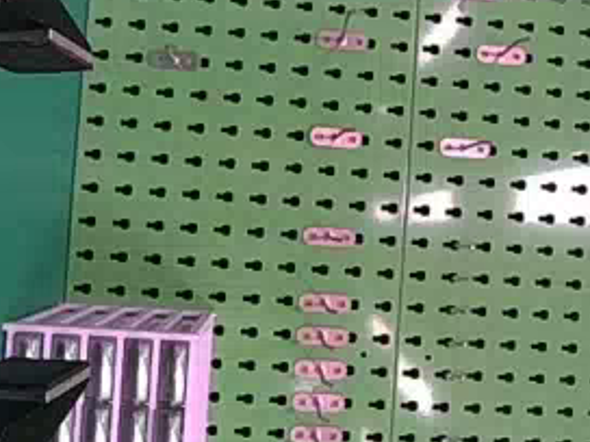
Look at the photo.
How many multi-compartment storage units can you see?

I can see one multi-compartment storage unit.

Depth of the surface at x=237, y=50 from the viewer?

roughly 69.1 cm

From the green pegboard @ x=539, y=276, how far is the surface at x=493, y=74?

roughly 31.5 cm

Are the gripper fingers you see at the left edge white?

No, they are black.

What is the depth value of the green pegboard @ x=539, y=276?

roughly 70.5 cm

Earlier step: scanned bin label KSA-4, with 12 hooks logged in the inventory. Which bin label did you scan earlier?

The bin label I scanned was KSA-4.

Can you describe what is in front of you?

I see a green board covered with rows of dark keyhole-shaped slots, with several small pinkish plates and hooks attached to it. A pink-purple unit with clear-fronted compartments is at the lower left, and two dark gripper fingers reach in from the left edge. Bright reflections shine on the right side of the board.

